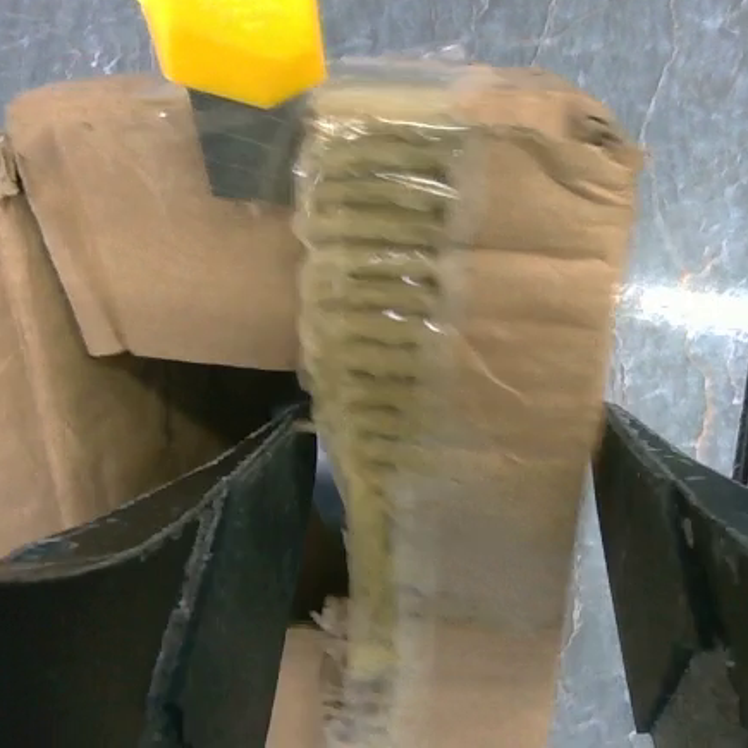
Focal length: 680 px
If the jaws kept going straight ahead, would they pass within 4.8 centimetres of the yellow box cutter?
Answer:
no
distance from camera to the yellow box cutter? Reply in plain English.
Answer:
The yellow box cutter sits about 8.6 centimetres away.
